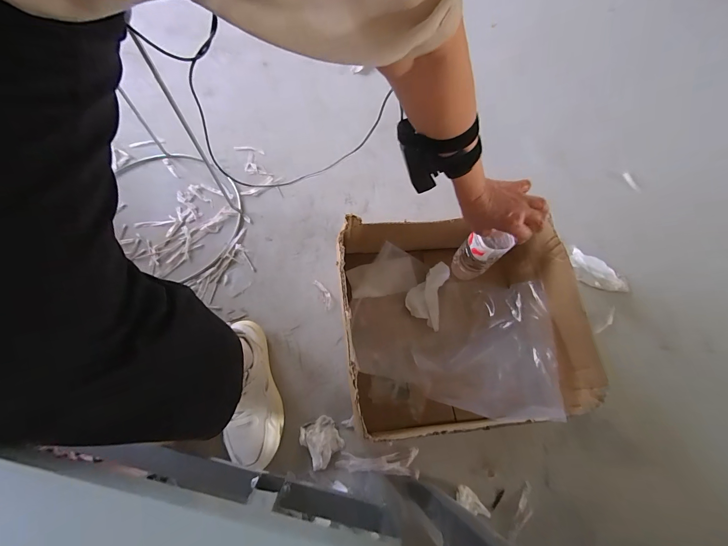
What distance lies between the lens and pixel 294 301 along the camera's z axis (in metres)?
0.679

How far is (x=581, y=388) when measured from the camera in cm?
53.8

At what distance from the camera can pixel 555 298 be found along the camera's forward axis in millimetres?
596

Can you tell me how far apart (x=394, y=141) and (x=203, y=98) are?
20.87 inches

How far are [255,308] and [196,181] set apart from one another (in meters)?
0.356

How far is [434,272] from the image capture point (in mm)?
657

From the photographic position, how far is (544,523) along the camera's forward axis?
54.0 cm

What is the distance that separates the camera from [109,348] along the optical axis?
0.660 feet

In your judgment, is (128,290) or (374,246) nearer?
(128,290)

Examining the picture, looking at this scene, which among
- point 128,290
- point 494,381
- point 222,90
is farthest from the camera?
point 222,90

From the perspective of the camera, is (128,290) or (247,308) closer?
(128,290)

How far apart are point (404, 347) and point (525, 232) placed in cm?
29.2

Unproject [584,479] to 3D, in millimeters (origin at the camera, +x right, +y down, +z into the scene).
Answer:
(386, 362, 568)

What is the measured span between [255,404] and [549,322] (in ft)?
1.789

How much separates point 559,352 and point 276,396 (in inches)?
20.43

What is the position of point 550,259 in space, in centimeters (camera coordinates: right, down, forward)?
(34.8, -2.5, 60.4)

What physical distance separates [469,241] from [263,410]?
469mm

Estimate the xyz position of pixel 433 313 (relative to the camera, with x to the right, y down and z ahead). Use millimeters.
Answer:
(137, 80, 642)

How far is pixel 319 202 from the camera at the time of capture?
775 millimetres

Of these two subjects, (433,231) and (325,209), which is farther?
(325,209)

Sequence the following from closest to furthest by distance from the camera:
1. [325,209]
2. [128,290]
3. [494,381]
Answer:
[128,290]
[494,381]
[325,209]

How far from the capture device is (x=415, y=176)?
1.439 feet

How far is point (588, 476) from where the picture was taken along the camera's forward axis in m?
0.569
